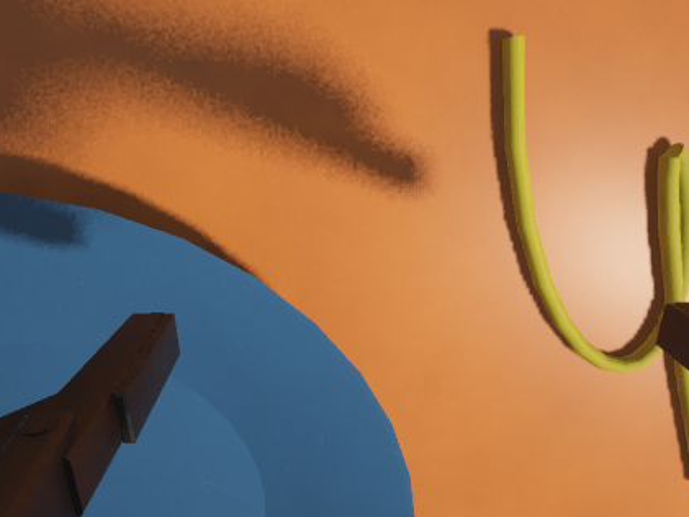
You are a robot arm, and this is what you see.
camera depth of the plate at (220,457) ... 176 mm
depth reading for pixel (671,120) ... 147 mm
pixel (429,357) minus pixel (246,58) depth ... 42 mm
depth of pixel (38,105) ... 129 mm
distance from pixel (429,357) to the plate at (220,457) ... 87 mm
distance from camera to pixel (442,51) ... 133 mm
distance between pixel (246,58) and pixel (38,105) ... 63 mm
